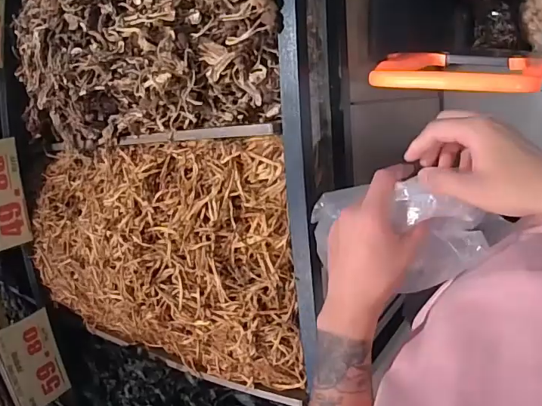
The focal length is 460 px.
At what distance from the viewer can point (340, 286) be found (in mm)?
399

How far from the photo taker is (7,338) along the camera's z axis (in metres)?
0.86

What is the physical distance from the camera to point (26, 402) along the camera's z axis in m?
0.88

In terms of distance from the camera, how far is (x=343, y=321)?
388 mm

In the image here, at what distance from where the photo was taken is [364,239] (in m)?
0.39

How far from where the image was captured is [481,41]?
43.26 inches

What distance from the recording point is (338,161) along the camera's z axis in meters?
0.73

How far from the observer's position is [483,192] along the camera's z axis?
1.034 ft

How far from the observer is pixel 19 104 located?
0.94m
